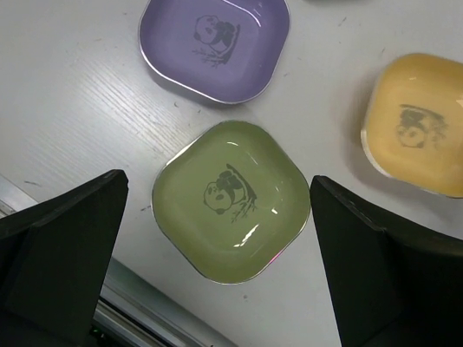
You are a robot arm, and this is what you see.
> Which way, right or left, should you tell someone standing behind the camera and facing the same way to turn so the pale yellow square dish at 433,103 is straight ahead?
Right
> To move the pale yellow square dish at 433,103 closer to the middle of the picture, which way would it have to go, left or right?
Left
